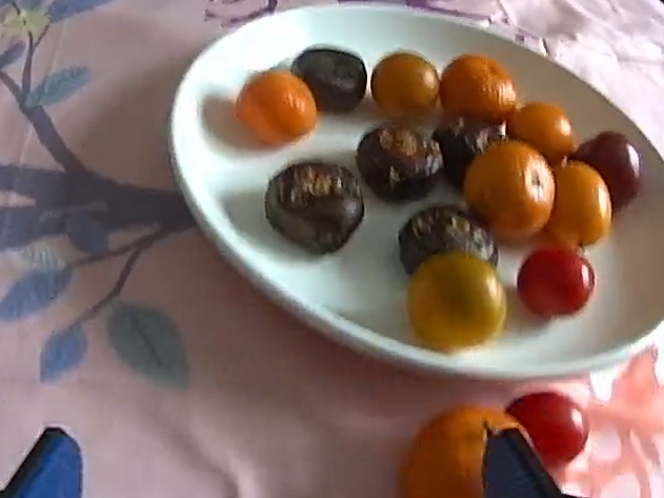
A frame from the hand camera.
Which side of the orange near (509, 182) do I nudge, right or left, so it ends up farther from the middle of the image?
Left.
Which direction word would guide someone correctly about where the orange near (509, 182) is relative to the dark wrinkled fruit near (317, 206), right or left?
Right.
